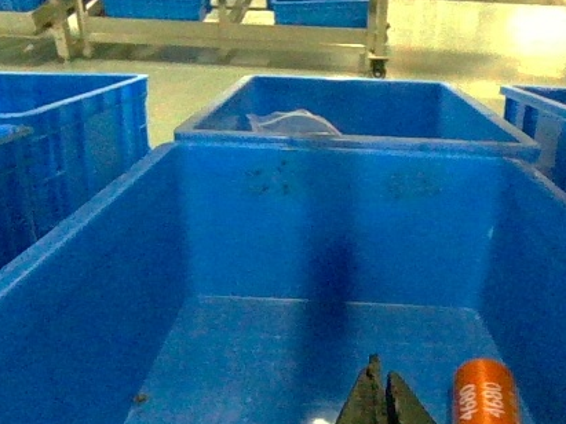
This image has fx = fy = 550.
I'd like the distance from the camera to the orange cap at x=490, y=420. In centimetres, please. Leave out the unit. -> 33.2
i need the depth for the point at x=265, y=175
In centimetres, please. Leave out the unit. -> 51.0
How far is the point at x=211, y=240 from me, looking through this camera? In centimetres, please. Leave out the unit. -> 53.3
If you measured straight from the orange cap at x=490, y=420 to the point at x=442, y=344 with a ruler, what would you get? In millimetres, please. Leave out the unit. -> 154
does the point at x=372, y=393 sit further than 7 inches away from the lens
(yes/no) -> No
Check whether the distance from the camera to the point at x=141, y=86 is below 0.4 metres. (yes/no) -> No
